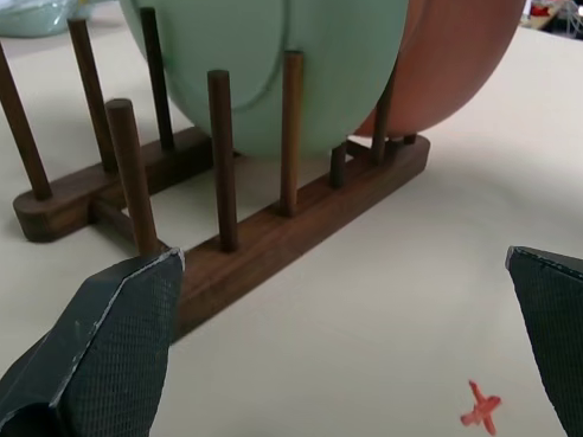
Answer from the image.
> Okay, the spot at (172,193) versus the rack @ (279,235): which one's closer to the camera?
the rack @ (279,235)
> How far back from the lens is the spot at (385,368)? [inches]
6.7 inches
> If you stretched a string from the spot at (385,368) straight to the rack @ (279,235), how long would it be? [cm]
7.5 centimeters
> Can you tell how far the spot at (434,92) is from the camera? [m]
0.242 meters
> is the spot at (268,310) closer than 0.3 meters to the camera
yes
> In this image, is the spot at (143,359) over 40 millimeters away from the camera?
yes
